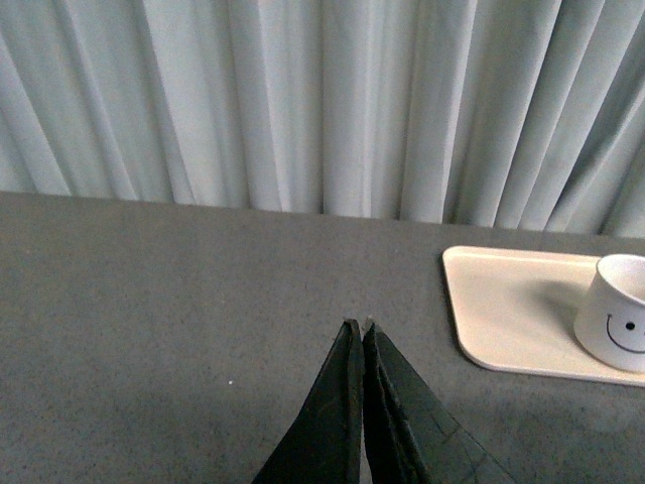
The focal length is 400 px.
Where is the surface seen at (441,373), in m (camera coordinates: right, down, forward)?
(0.118, 0.124, 0.397)

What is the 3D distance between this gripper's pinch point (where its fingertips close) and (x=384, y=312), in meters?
0.385

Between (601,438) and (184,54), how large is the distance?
0.661 meters

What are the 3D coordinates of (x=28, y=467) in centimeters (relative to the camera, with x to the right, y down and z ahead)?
(-22.5, 16.8, 30.7)

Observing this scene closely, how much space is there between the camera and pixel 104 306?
478 mm

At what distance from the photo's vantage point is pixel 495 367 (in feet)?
1.306

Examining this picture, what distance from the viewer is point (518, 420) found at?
35.1cm

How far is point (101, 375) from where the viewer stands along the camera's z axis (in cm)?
38.7

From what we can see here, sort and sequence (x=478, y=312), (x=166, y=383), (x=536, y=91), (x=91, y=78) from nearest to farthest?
(x=166, y=383) → (x=478, y=312) → (x=536, y=91) → (x=91, y=78)

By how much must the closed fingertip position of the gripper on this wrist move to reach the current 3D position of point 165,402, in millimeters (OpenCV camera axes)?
(-150, 119, 260)

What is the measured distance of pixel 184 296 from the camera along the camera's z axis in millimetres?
497

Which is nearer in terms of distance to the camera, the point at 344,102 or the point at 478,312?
the point at 478,312

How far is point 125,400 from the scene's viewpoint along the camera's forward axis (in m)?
0.362

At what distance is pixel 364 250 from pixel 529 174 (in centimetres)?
27.3

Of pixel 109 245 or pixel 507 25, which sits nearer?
pixel 507 25

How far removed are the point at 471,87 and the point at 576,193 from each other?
0.235 m

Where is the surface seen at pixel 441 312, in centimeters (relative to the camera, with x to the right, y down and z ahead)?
(14.3, 7.7, 48.1)

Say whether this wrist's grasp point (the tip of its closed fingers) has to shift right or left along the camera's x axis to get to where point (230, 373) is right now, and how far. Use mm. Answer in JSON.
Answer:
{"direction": "left", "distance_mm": 99}

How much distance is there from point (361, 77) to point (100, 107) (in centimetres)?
40.7

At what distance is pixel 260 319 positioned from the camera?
463mm

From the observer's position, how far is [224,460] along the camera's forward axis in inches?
12.40

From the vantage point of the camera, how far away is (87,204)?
73.3 cm

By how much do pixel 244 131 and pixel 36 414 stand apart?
0.453 metres

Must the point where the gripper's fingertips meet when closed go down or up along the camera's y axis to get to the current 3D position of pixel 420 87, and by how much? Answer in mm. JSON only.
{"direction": "up", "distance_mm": 247}

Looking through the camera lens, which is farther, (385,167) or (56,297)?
(385,167)

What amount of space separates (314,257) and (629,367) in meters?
0.381

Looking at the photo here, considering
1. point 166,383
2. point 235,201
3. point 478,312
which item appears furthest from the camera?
point 235,201
